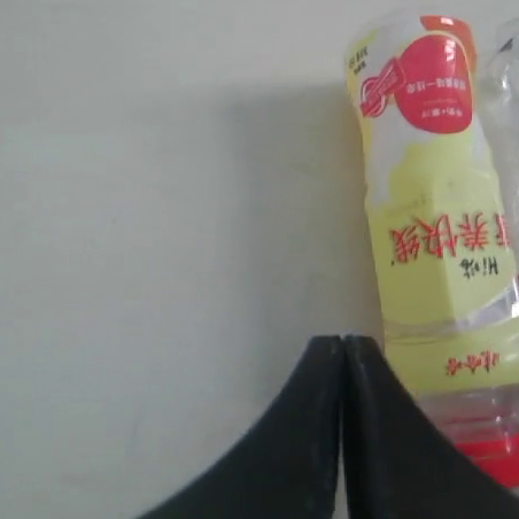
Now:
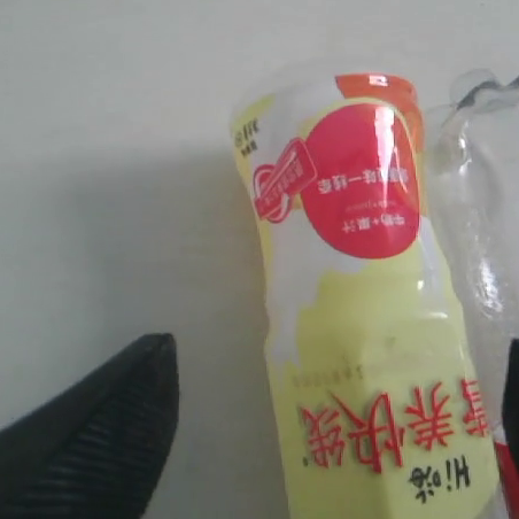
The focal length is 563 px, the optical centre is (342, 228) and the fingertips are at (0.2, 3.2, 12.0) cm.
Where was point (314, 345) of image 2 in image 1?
[401, 188]
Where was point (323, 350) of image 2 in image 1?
[408, 189]
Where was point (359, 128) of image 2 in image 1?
[435, 50]
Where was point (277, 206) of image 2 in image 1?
[378, 104]
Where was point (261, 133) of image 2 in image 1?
[369, 56]
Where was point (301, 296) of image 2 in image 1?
[393, 160]
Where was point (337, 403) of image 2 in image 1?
[415, 220]
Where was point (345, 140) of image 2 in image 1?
[425, 58]
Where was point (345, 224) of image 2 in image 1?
[423, 112]
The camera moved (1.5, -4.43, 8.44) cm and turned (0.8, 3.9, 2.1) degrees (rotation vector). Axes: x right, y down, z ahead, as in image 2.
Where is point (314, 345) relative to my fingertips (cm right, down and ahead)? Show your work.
Same point in image 1: (401, 188)
Lens distortion: small
Without the rotation = (401, 188) rotated by (-0.8, -3.9, -2.1) degrees = (361, 195)
Parallax in y = 195 - 345 = -150 px
Pixels from centre = 195 - 228 = -33 px
Depth = (focal length × move down - pixels from centre × move ahead) / parallax = (563 × (-4.43) - (-33) × 8.44) / (-150) = (-2494.09 - (-278.52)) / (-150) = -2215.57 / (-150) = 14.8 cm
Right of the camera = (x - centre x) × depth / focal length = (314 - 342) × 14.8 / 563 = -0.7 cm
Down from the camera = (y - centre y) × depth / focal length = (345 - 228) × 14.8 / 563 = 3.1 cm
Offset = (right, down, depth) - fingertips = (-0.7, 3.1, 14.8) - (0.2, 3.2, 12.0) = (-0.9, -0.1, 2.8) cm
If I closed now, would that point be between the fingertips? no
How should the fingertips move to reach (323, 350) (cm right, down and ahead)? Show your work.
Same point in image 1: (408, 189)
Lens distortion: small
Without the rotation = (408, 189) rotated by (-0.8, -3.9, -2.1) degrees = (368, 195)
Parallax in y = 195 - 350 = -155 px
Pixels from centre = 195 - 228 = -33 px
Depth = (focal length × move down - pixels from centre × move ahead) / parallax = (563 × (-4.43) - (-33) × 8.44) / (-155) = (-2494.09 - (-278.52)) / (-155) = -2215.57 / (-155) = 14.3 cm
Right of the camera = (x - centre x) × depth / focal length = (323 - 342) × 14.3 / 563 = -0.5 cm
Down from the camera = (y - centre y) × depth / focal length = (350 - 228) × 14.3 / 563 = 3.1 cm
Offset = (right, down, depth) - fingertips = (-0.5, 3.1, 14.3) - (0.2, 3.2, 12.0) = (-0.7, -0.1, 2.3) cm
If I closed now, would that point be between the fingertips? no
